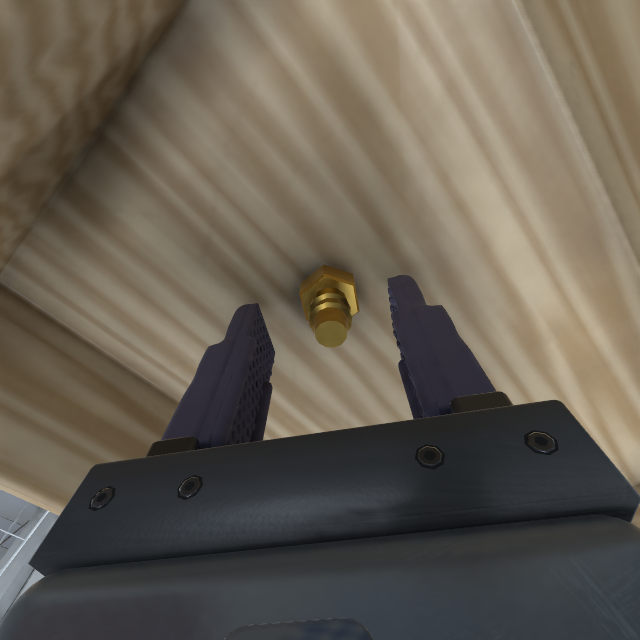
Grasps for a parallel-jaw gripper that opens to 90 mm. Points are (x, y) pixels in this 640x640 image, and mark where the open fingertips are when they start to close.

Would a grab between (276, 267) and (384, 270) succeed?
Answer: No

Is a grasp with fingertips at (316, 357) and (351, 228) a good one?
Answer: Yes

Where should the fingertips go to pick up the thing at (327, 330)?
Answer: [[278, 297], [382, 293]]

